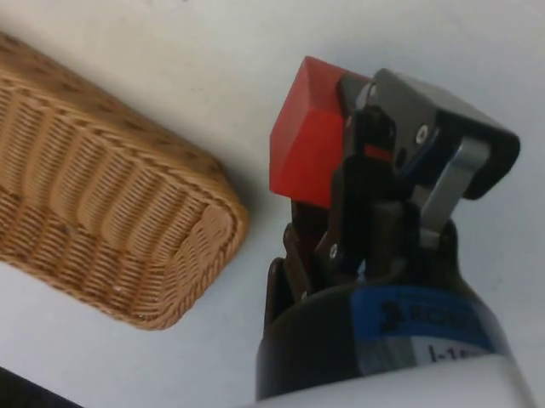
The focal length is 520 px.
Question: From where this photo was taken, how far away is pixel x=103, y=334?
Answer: Close to 59.3 cm.

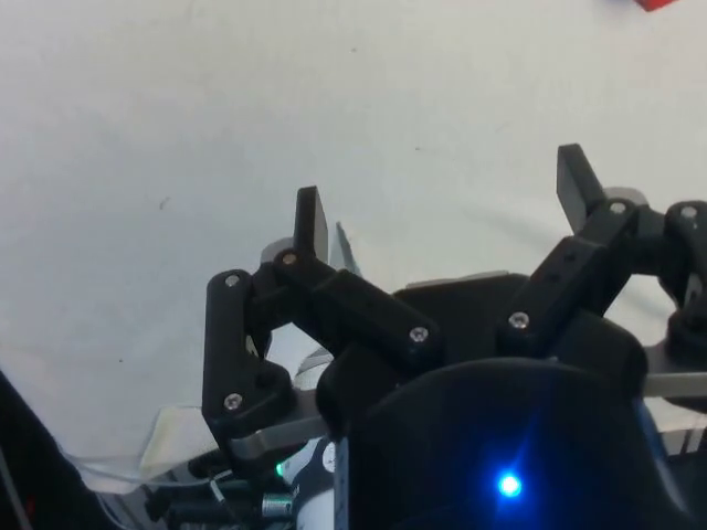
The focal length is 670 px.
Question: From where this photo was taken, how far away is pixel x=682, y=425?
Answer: Close to 90.4 cm.

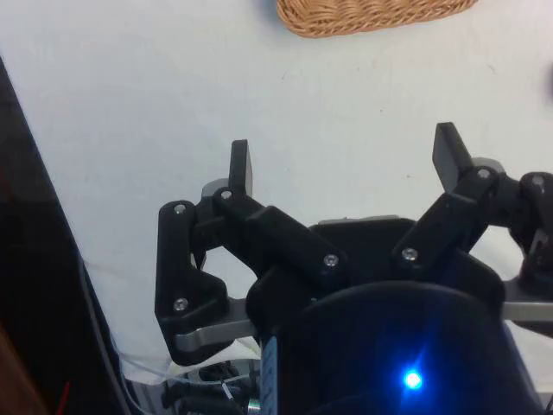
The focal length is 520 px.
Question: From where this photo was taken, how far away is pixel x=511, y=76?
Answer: Close to 59.2 cm.

